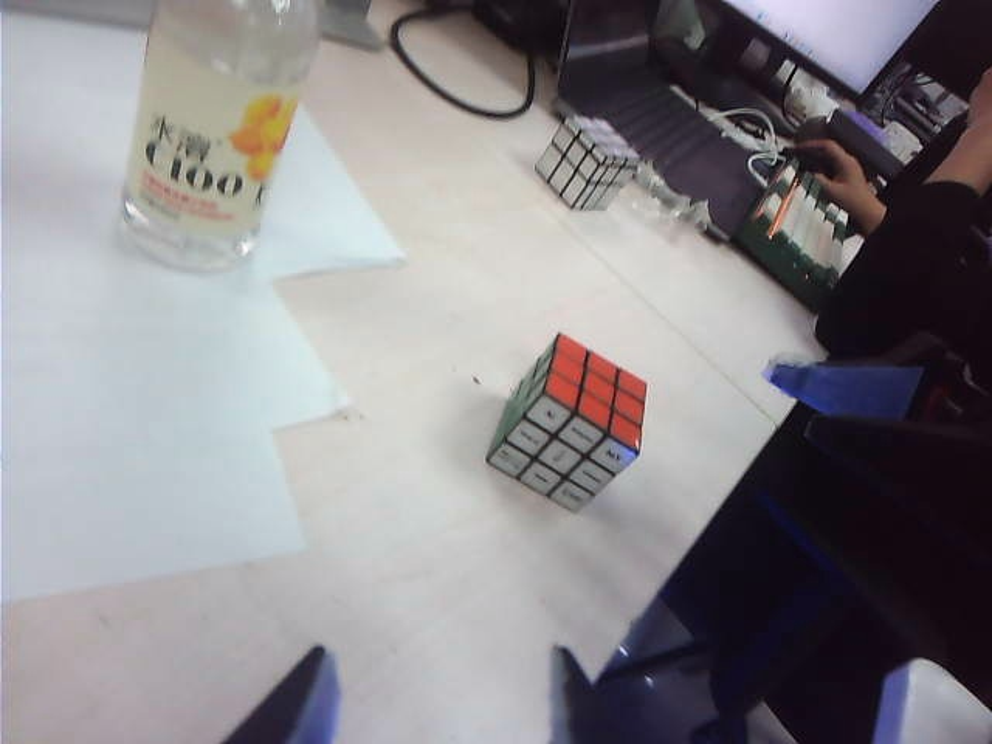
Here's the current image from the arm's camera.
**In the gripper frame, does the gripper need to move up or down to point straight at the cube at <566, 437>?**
down

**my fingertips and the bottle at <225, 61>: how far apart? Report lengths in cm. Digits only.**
26.4

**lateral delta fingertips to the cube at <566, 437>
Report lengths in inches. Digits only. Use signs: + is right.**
1.4

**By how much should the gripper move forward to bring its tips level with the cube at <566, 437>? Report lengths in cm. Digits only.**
21.7

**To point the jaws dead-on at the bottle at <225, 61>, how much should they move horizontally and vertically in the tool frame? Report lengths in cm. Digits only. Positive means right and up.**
-10.4, 5.2

